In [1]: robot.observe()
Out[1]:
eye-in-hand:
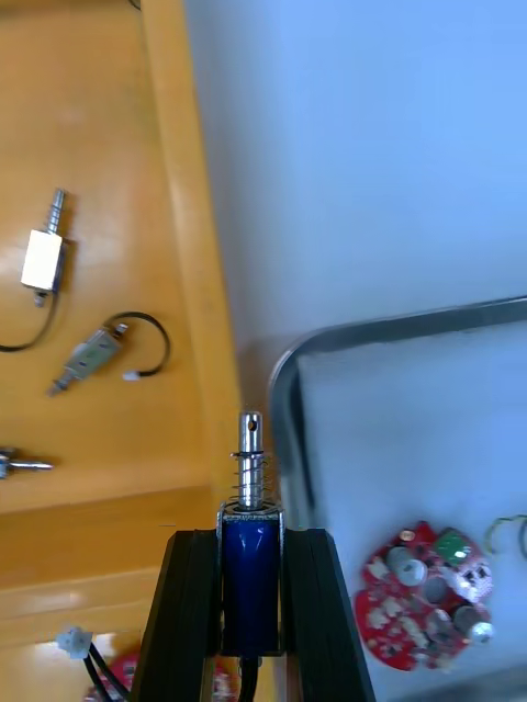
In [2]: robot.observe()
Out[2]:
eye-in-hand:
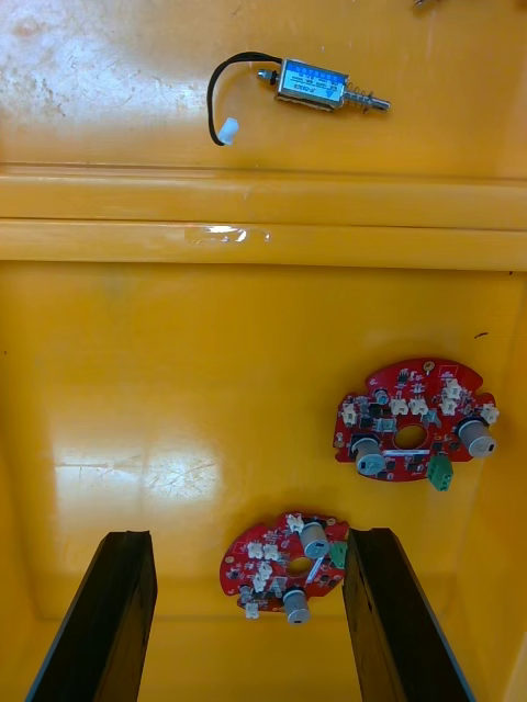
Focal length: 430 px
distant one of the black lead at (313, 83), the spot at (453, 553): spot at (453, 553)
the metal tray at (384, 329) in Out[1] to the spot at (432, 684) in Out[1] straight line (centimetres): 23.7
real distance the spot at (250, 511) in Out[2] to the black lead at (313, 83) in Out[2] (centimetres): 24.4
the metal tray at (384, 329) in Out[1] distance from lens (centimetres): 22.0
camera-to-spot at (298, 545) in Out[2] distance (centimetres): 27.3
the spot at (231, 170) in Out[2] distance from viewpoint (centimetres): 21.0
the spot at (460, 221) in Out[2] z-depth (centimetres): 15.8
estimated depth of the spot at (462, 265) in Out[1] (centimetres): 24.8
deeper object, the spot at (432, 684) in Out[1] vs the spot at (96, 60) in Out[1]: spot at (432, 684) in Out[1]
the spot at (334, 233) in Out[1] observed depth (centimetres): 24.2
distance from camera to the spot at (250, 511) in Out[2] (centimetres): 28.0
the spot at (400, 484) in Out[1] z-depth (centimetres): 26.0
